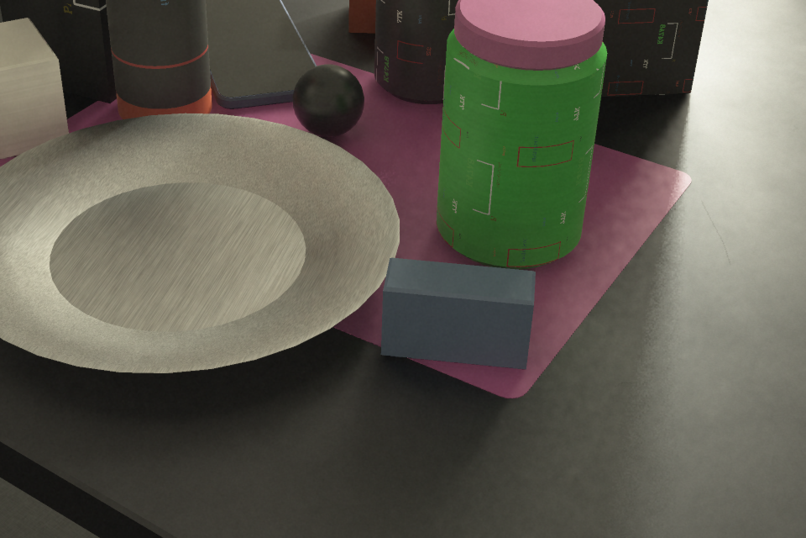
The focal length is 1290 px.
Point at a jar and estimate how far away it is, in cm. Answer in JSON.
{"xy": [519, 128], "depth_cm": 61.5}
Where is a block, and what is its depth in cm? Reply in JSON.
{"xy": [457, 313], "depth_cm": 59.2}
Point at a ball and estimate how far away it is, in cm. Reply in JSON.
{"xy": [328, 100], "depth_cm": 74.4}
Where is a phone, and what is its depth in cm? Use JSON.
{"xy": [253, 53], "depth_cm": 83.9}
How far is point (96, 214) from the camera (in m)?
0.693
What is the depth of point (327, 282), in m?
0.641
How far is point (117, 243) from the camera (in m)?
0.672
